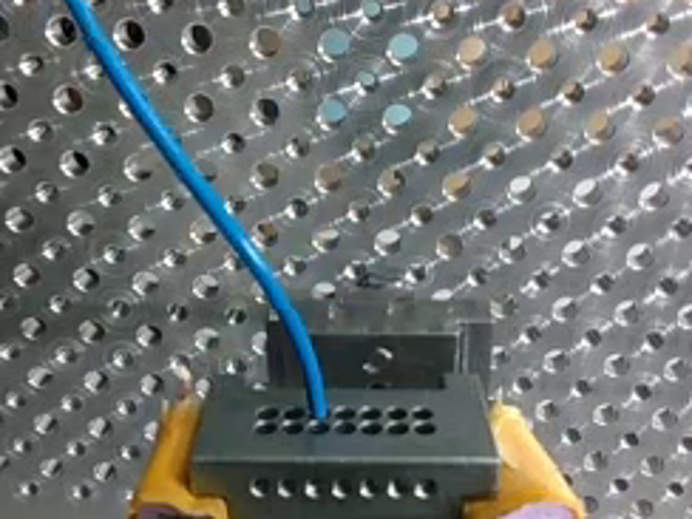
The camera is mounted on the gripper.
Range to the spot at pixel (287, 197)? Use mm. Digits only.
274

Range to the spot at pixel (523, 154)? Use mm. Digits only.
266

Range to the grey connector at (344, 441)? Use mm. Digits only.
116

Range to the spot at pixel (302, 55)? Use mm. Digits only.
257

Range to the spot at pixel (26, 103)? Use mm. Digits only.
266

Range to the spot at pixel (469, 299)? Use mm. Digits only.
285

